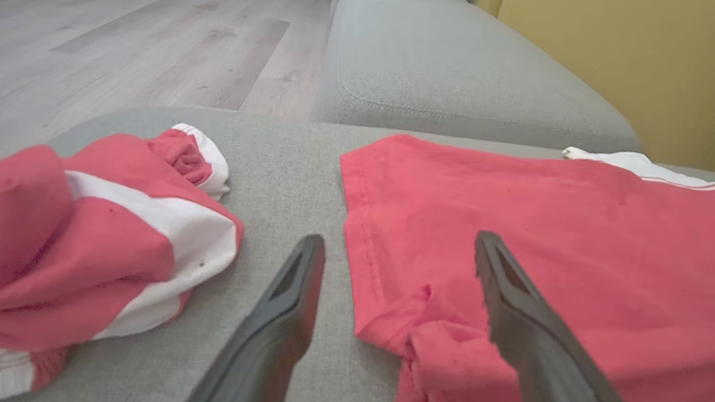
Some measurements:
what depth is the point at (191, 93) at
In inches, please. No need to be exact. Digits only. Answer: 51
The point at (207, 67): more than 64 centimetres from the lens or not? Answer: Yes
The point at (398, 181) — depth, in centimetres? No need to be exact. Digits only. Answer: 27
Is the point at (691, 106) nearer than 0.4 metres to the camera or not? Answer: No
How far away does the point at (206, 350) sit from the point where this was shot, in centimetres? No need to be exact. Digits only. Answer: 18
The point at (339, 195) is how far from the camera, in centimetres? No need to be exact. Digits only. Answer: 29
